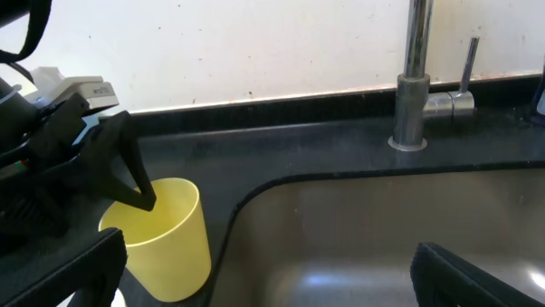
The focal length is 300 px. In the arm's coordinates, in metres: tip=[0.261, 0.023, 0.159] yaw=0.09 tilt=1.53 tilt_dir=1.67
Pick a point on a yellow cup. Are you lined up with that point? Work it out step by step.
Yellow cup: pixel (166, 235)
Spot straight below the gripper: below the image
Error right in the image ≈ -0.087 m
Error up in the image ≈ 0.080 m
Image right, in the arm's axes = (cos(yaw), sin(yaw)) = (cos(0.09), sin(0.09)) = (0.996, 0.090)
Image up, in the arm's axes = (-sin(yaw), cos(yaw)) = (-0.090, 0.996)
Move = error right × image right + error up × image up = -0.087 × (0.996, 0.090) + 0.080 × (-0.090, 0.996) = (-0.094, 0.072) m
Goal = tip + move = (0.261, 0.023) + (-0.094, 0.072) = (0.167, 0.095) m
Length of the move = √((-0.094)² + 0.072²) = 0.118 m
Lined up (within 0.02 m)? 0.118 ≥ 0.02, so no
